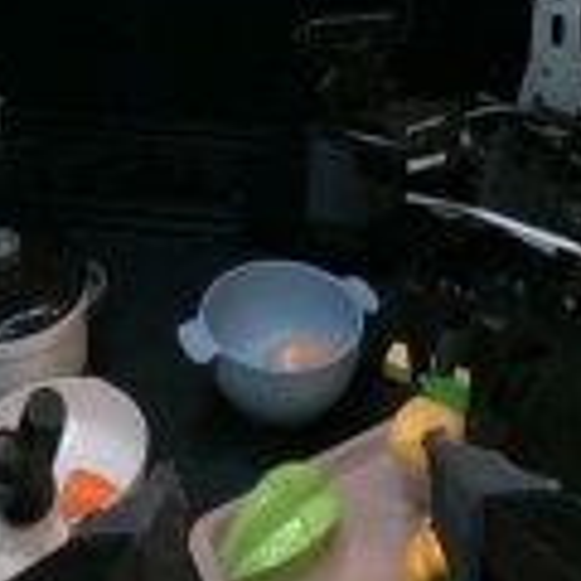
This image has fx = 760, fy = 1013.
What's the depth to the spot at pixel x=481, y=307 (inches)? Format: JSON
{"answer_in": 18.6}
Which is the closer of the two, the spot at pixel x=389, y=496 or the spot at pixel x=423, y=157? Format: JSON
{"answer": "spot at pixel x=423, y=157"}
Which sits in front relative to the camera, the spot at pixel x=564, y=389 or the spot at pixel x=578, y=84? Format: JSON
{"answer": "spot at pixel x=578, y=84"}
